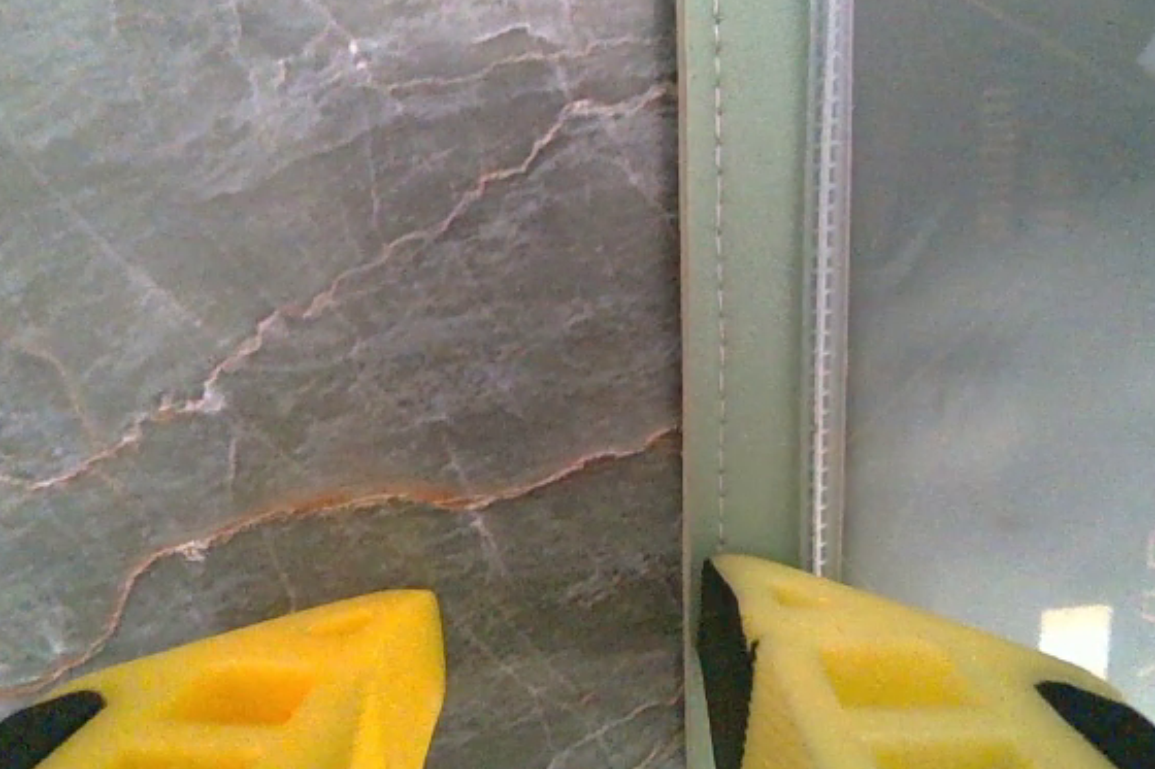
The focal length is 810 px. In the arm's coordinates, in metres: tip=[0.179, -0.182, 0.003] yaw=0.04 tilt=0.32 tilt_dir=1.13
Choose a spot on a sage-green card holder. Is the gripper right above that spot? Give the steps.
Sage-green card holder: pixel (762, 64)
Where the gripper would land: (562, 596)
Error right in the picture: about 0.021 m
Error up in the picture: about 0.059 m
Picture right, in the arm's axes = (cos(yaw), sin(yaw)) = (cos(0.04), sin(0.04)) = (0.999, 0.040)
Picture up, in the arm's axes = (-sin(yaw), cos(yaw)) = (-0.040, 0.999)
Move = error right * picture right + error up * picture up = 0.021 * (0.999, 0.040) + 0.059 * (-0.040, 0.999) = (0.019, 0.060) m
New position = tip + move = (0.179, -0.182) + (0.019, 0.060) = (0.198, -0.122) m
Distance to move = sqrt(0.019^2 + 0.060^2) = 0.063 m
Lined up (within 0.02 m)? 0.063 >= 0.02, so no
